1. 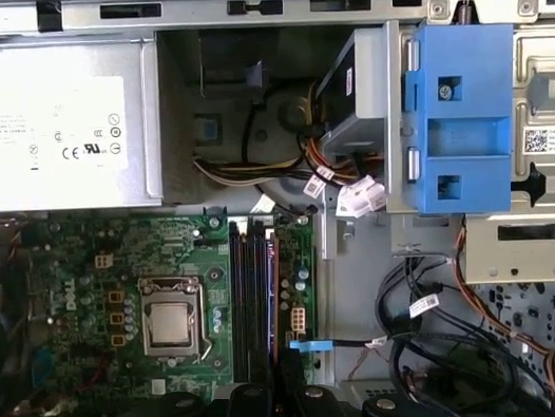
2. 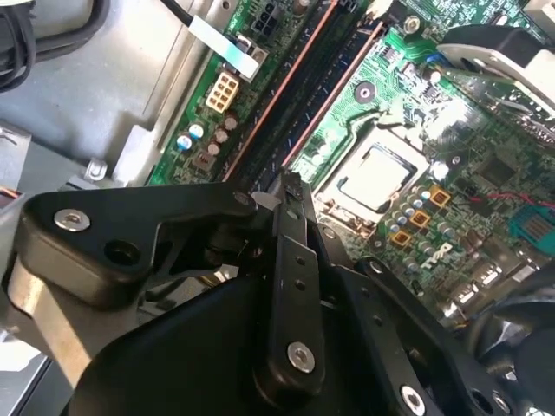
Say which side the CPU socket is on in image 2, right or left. Right
